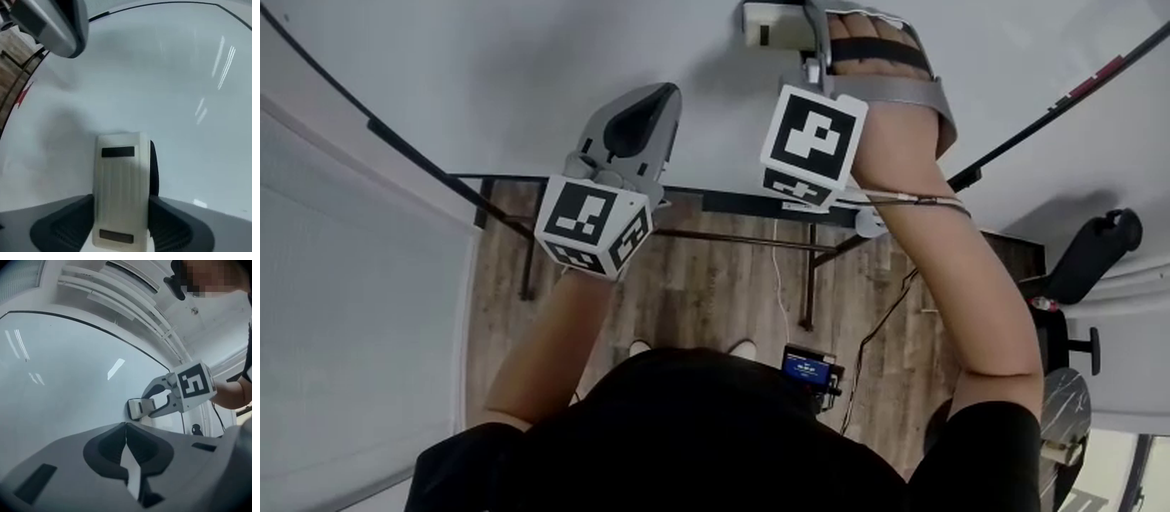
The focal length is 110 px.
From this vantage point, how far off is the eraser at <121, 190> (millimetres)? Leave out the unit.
87
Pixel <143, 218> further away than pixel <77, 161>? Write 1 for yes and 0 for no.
0
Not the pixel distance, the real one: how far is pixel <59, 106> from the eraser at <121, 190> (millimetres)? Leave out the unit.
221
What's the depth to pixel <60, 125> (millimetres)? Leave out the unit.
195
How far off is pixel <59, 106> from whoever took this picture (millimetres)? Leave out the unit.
223
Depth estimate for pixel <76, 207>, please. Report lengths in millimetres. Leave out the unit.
60
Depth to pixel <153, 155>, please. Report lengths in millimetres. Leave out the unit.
116
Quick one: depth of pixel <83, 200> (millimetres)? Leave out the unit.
74
